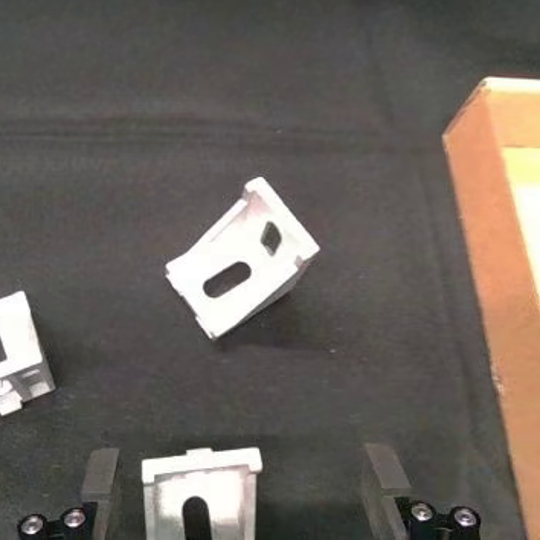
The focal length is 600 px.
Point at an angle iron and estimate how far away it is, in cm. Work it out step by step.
Position in the image: (200, 525)
Edges: (147, 526), (253, 518)
Apparent size = sqrt((253 - 147)**2 + (526 - 518)**2) = 106 px
Actual size ~ 3.4 cm
Depth = focal length * actual size / apparent size = 600 * 3.4 / 106 = 19.2 cm
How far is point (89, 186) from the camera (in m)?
0.252
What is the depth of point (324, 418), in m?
0.224
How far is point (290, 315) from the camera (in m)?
0.239
